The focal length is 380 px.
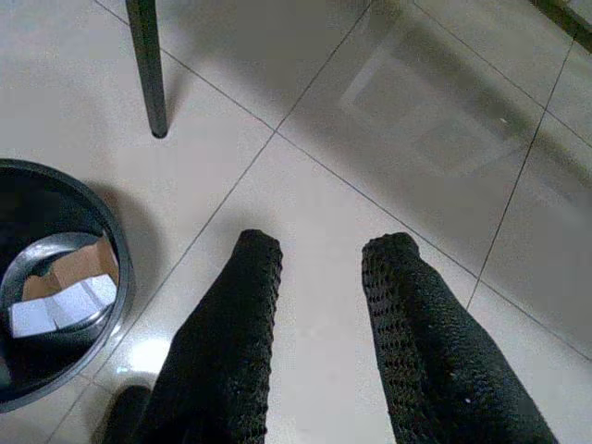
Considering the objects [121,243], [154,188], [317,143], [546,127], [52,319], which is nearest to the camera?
[121,243]

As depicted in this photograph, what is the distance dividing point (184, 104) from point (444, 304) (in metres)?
0.73

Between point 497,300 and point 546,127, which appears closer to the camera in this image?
point 497,300

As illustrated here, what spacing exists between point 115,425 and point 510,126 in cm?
102.3

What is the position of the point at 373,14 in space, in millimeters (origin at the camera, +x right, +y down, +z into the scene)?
(183, -484, 888)

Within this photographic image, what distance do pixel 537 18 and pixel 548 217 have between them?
0.57 metres

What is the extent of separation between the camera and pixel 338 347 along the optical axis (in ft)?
2.27

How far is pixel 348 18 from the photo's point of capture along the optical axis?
2.845 ft

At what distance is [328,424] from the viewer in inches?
26.33

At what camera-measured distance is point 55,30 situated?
0.69 m

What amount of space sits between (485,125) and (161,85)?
29.32 inches

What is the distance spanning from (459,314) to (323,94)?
79.0 centimetres

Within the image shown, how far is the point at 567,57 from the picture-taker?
1.04 meters

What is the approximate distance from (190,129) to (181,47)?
0.586 feet

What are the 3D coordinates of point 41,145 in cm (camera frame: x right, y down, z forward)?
(-43.9, -12.4, 64.2)

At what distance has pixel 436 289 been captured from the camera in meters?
0.07

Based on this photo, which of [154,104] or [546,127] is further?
[546,127]

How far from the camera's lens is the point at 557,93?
996mm

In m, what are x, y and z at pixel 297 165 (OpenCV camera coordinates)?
(0.002, -0.106, 0.754)

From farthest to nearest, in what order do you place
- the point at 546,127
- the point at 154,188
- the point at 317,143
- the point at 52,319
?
the point at 546,127 → the point at 317,143 → the point at 154,188 → the point at 52,319

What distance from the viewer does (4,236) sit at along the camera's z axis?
1.803 ft

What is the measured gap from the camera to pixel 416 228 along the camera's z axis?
798 mm

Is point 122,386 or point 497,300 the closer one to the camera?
point 122,386
